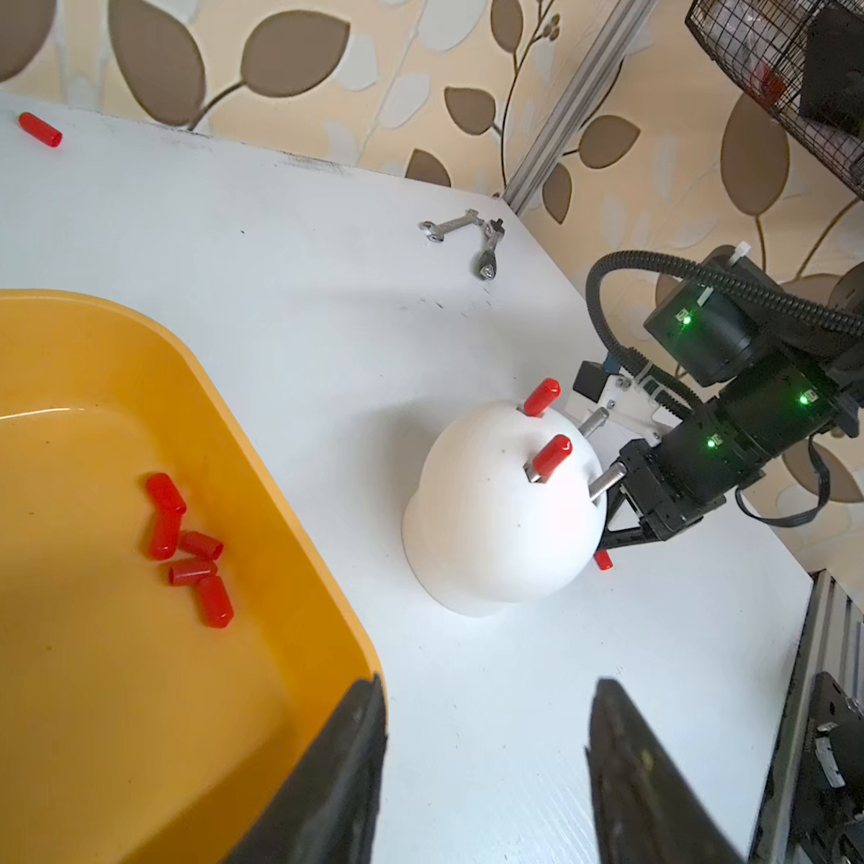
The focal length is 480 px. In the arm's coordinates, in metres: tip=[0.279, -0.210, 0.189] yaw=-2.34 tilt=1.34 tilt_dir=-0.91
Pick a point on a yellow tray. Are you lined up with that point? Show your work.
Yellow tray: at (176, 397)
Spot straight below the gripper: (259, 853)
Offset right in the picture ≈ -0.106 m
Offset up in the picture ≈ 0.152 m
Picture right, in the arm's axes = (cos(yaw), sin(yaw)) = (cos(-2.34), sin(-2.34)) = (-0.696, -0.718)
Picture up, in the arm's axes = (-sin(yaw), cos(yaw)) = (0.718, -0.696)
Move = offset right × picture right + offset up × picture up = -0.106 × (-0.696, -0.718) + 0.152 × (0.718, -0.696) = (0.183, -0.030) m
Goal = tip + move = (0.279, -0.210) + (0.183, -0.030) = (0.462, -0.240) m
Distance to move = √(0.183² + (-0.030)²) = 0.185 m
Lined up (within 0.02 m)? 0.185 ≥ 0.02, so no
